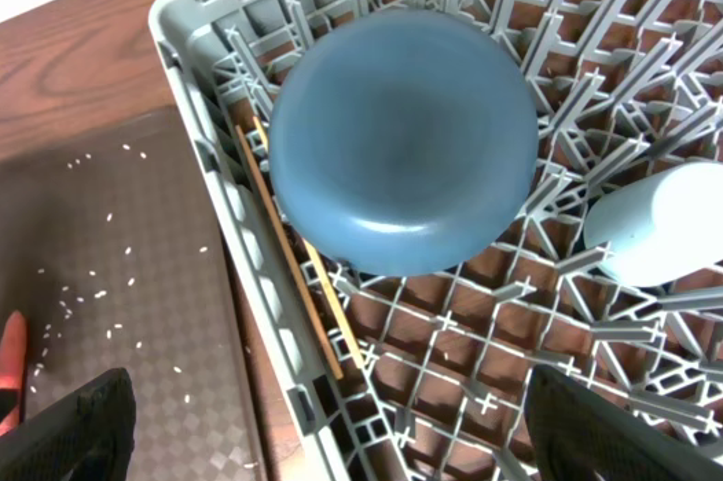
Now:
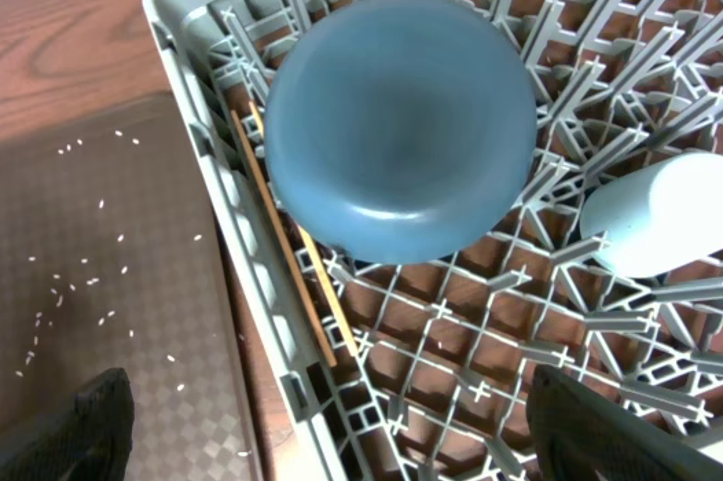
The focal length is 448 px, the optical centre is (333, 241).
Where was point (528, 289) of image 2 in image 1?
[533, 299]
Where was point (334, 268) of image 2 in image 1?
[339, 281]
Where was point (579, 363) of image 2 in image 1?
[586, 373]
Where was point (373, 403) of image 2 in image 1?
[380, 415]
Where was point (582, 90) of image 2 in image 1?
[583, 100]
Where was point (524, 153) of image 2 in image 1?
[526, 162]
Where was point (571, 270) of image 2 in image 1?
[576, 279]
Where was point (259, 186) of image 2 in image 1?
[264, 199]
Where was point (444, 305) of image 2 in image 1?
[449, 317]
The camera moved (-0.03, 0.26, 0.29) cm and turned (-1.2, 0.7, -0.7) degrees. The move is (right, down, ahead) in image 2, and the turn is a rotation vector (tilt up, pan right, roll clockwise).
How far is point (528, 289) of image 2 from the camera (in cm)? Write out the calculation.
Match in image 1: (533, 299)
Lens distortion: small
With the camera's turn undone = (533, 299) rotated by (1.2, -0.7, 0.7) degrees = (525, 292)
Disparity in x = 525 - 528 = -3 px, too small to triangulate
Estimated depth ≈ 35.2 cm
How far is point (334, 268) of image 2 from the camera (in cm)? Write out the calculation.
Match in image 1: (339, 281)
Lens distortion: small
With the camera's turn undone = (339, 281) rotated by (1.2, -0.7, 0.7) degrees = (333, 272)
Disparity in y = 272 - 268 = 4 px, too small to triangulate
Estimated depth ≈ 36.0 cm
